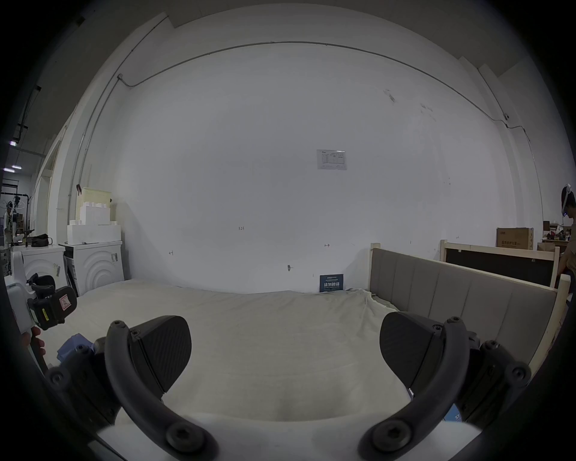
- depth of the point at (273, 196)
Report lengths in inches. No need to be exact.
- 47 in
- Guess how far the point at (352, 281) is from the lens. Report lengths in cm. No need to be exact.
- 119 cm
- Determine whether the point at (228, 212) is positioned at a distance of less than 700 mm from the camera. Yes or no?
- no
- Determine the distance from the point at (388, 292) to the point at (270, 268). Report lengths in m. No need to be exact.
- 0.79 m
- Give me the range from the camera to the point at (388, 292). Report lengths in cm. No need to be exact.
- 80 cm
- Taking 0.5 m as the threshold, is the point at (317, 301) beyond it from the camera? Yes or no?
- yes
